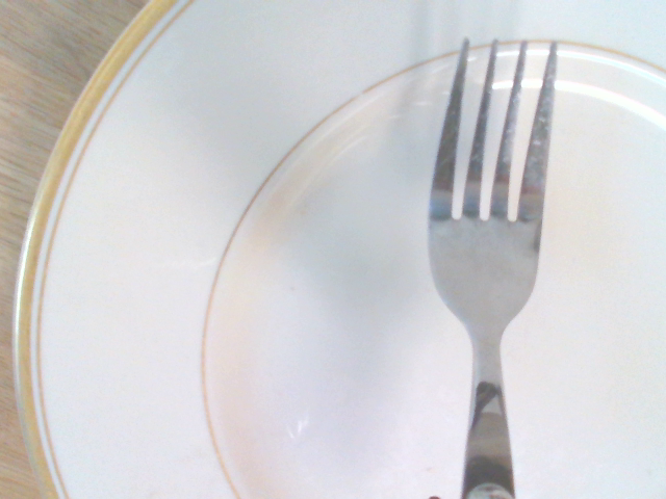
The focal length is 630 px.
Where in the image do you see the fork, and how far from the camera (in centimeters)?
[490,240], 14.2 centimeters

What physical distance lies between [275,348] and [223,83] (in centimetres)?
7.2

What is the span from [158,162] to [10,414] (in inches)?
3.31

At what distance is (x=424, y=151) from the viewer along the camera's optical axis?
164 mm

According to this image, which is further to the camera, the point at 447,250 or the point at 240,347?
the point at 240,347

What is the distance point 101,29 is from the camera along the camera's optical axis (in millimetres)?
157

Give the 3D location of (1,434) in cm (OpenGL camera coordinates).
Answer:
(-9.2, -5.3, -17.6)

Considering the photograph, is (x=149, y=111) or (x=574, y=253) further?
(x=574, y=253)

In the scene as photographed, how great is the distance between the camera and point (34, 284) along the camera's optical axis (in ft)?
0.495

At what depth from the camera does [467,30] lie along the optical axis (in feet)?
0.506

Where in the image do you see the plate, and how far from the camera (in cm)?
[135, 311], 15.5 cm

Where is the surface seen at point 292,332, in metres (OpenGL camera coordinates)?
(-0.011, -0.024, -0.173)

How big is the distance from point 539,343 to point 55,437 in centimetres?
12.9

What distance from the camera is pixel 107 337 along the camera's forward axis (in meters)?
0.154

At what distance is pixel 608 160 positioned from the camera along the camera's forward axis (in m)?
0.166

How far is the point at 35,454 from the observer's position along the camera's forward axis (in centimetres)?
15.8

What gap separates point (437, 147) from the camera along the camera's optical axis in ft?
0.537
